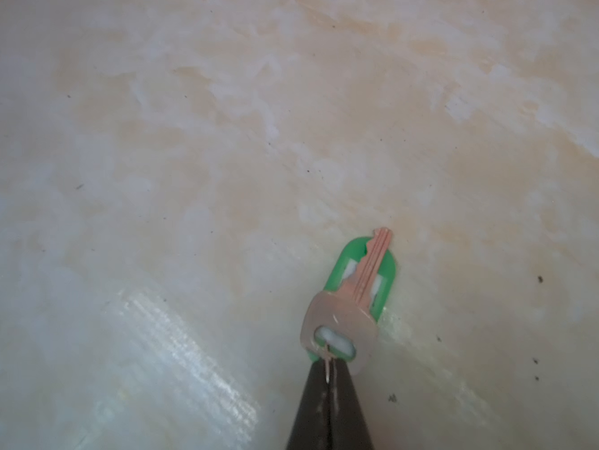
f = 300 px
Give me the range from the camera to the spot at 171,272. [cm] Number only.

13.0

please estimate depth for the spot at 476,187
[cm] Number only.

12.1

Farther one, the spot at 220,394 or the spot at 400,22?

spot at 400,22

